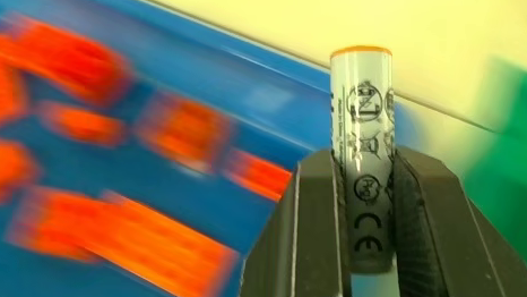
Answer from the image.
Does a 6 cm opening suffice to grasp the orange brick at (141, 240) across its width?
Yes
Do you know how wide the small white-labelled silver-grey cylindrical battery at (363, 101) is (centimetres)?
That'd be about 1.1 cm.
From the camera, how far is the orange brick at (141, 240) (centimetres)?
The depth is 20.9 cm.
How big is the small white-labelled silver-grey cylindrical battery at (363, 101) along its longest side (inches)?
Probably 1.8 in.
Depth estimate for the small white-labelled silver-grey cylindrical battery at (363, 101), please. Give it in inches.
Roughly 3.6 in from the viewpoint.
